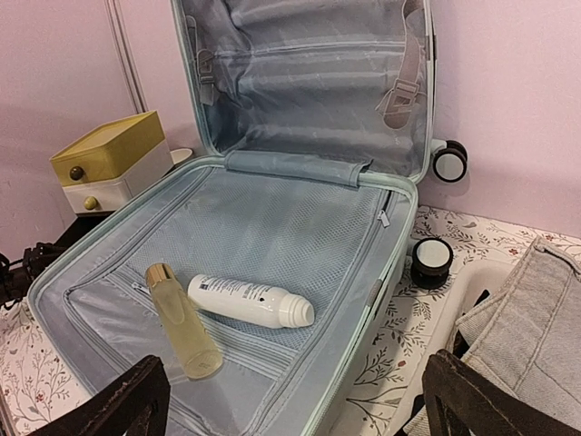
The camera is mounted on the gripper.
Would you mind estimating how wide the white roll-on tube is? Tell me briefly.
The white roll-on tube is approximately 4.3 cm in width.
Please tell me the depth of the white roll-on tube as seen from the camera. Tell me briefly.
The distance between the lens and the white roll-on tube is 30.3 cm.
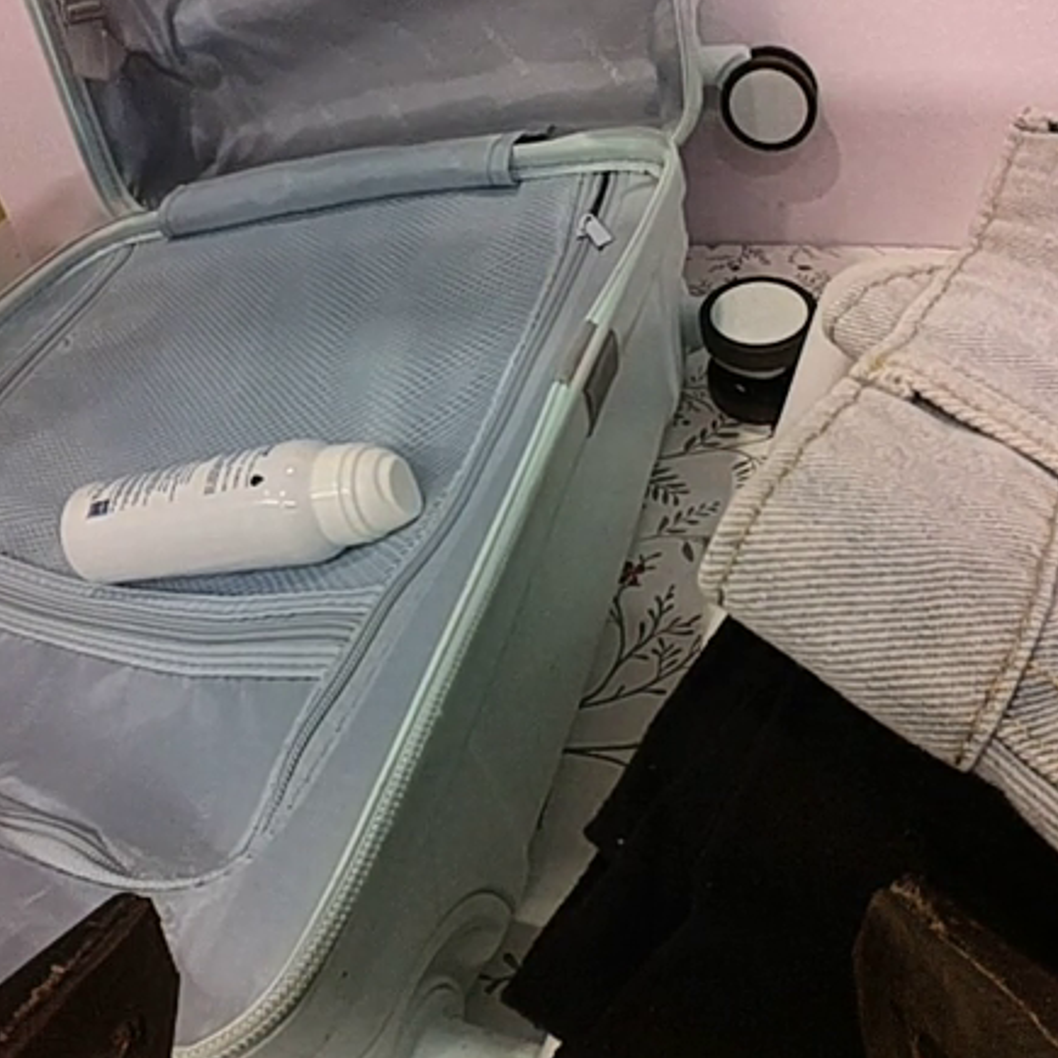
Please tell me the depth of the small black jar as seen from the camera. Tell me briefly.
The distance between the lens and the small black jar is 34.5 cm.
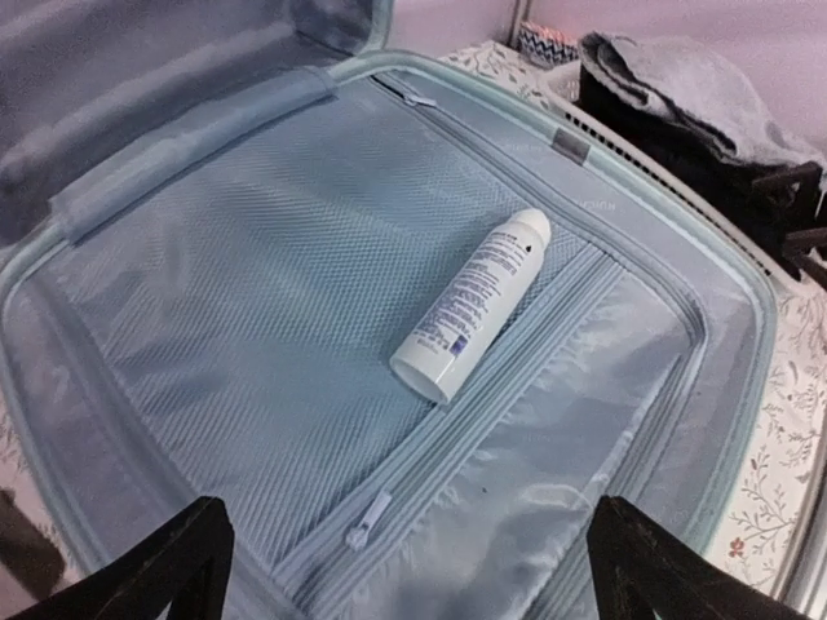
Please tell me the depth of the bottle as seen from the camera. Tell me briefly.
The distance between the lens and the bottle is 26.0 cm.
